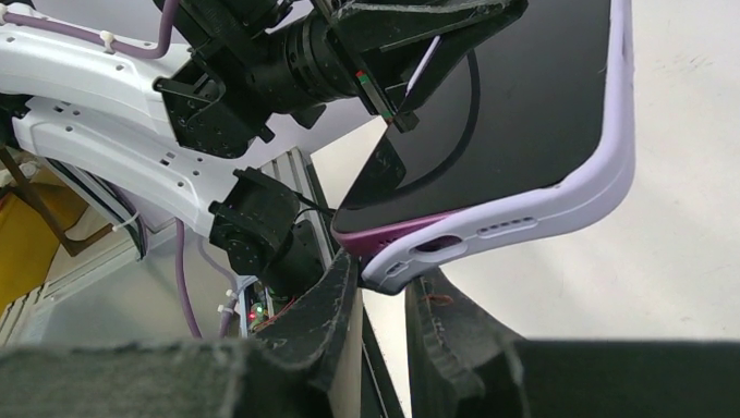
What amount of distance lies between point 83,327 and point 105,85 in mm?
493

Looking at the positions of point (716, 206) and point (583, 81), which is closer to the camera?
point (583, 81)

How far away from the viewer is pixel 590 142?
0.091 m

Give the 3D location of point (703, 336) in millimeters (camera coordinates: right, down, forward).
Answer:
(243, 93, 331)

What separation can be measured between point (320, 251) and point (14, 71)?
1.121 feet

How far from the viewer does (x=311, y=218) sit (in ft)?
2.092

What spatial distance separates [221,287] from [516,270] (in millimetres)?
368

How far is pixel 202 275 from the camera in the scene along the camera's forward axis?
644 mm

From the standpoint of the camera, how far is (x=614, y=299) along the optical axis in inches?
14.96

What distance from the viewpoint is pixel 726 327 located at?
32.8 centimetres

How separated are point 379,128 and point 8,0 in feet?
1.584

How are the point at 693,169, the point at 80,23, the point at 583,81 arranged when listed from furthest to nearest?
1. the point at 80,23
2. the point at 693,169
3. the point at 583,81

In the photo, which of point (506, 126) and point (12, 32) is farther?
point (12, 32)

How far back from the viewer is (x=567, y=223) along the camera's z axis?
0.094 metres

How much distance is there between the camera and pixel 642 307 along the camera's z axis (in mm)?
365

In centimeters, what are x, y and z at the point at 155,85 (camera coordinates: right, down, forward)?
(-14.7, -8.5, 32.6)

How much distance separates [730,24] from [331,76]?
0.572 meters

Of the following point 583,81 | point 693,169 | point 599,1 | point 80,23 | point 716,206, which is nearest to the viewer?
point 583,81

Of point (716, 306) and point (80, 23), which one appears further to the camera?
point (80, 23)

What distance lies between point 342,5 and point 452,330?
7.28 inches

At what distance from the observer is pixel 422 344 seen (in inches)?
3.07

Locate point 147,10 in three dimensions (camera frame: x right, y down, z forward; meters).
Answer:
(-0.301, -0.270, 0.640)

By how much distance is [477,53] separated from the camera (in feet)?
0.596
